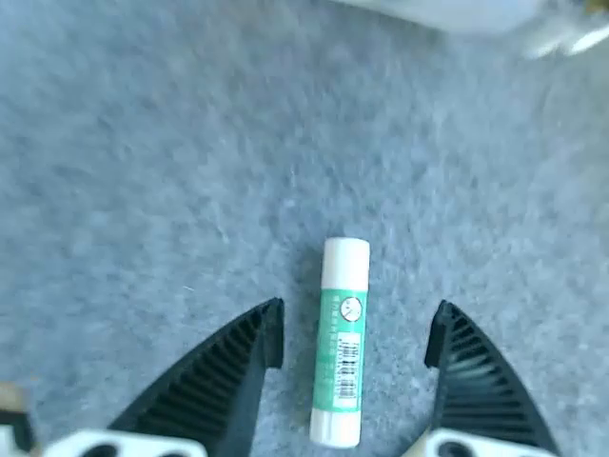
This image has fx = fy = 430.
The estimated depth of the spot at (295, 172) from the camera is 20.5 cm.
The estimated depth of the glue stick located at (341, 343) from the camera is 17.0 cm.
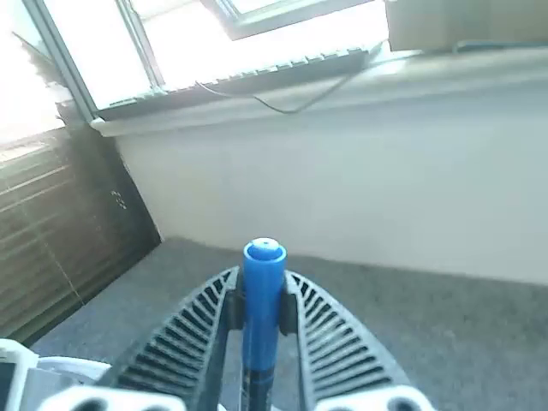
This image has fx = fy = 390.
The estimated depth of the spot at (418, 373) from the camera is 39.3 cm.
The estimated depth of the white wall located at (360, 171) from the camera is 49.8 cm.
